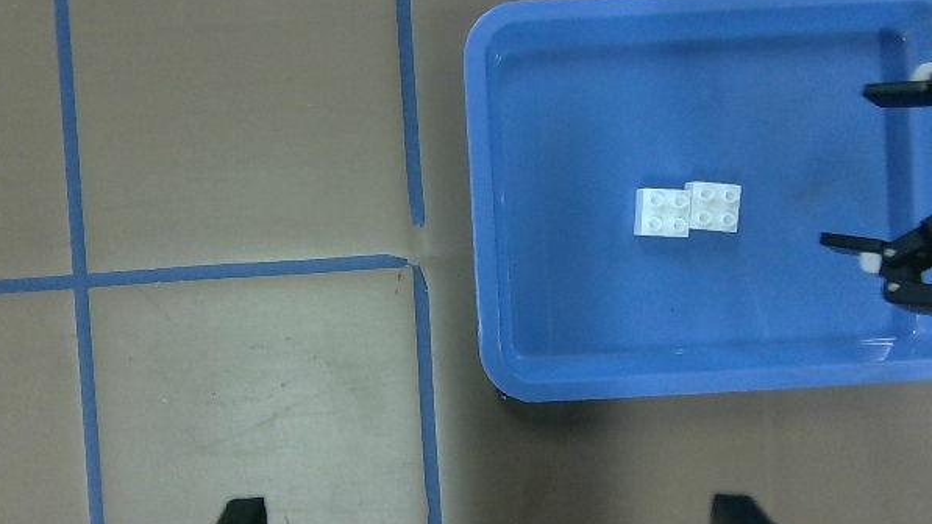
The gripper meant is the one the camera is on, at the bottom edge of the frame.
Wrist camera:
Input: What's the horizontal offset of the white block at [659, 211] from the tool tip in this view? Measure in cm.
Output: For the white block at [659, 211]: 13.9 cm to the right.
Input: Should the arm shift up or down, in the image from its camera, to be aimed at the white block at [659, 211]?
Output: Up, in the image.
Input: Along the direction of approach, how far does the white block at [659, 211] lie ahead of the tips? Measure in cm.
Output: Around 33.7 cm forward.
